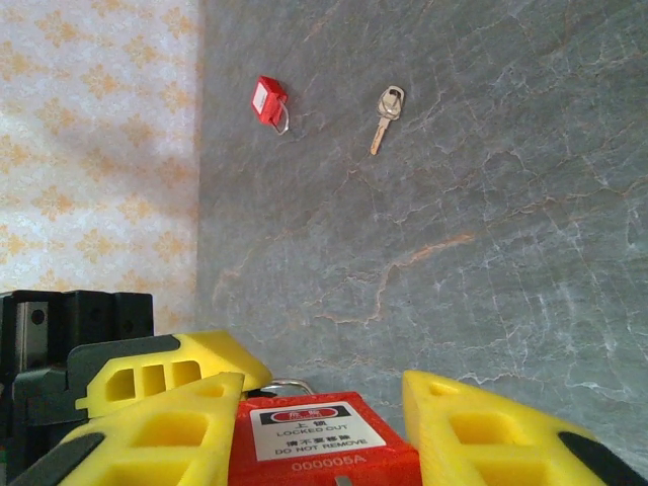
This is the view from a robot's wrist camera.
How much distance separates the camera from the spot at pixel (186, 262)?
77.6 centimetres.
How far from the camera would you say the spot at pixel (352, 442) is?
8.2 centimetres.
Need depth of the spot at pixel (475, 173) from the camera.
23.8 centimetres.
